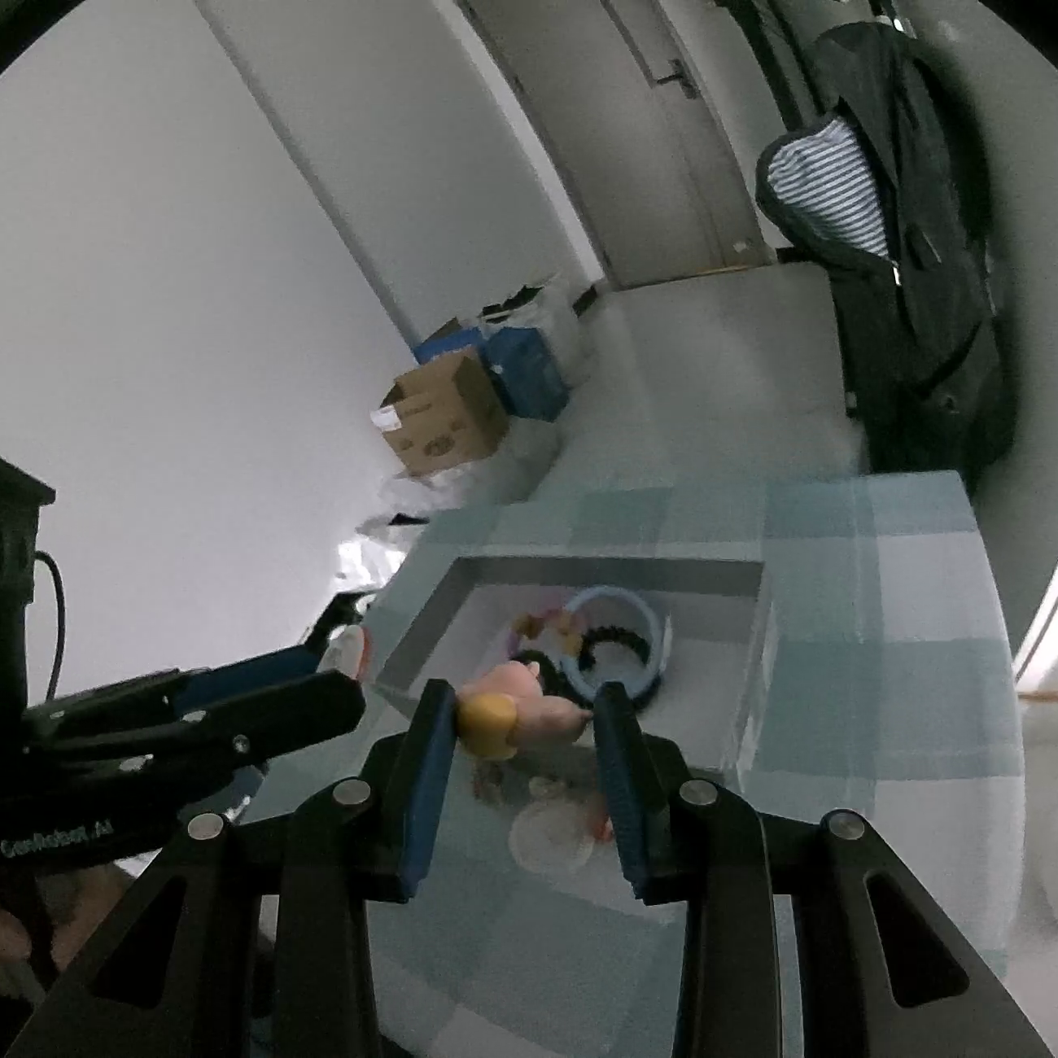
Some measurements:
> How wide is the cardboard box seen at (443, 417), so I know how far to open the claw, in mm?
300 millimeters
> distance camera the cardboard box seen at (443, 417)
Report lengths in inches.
45.1 inches
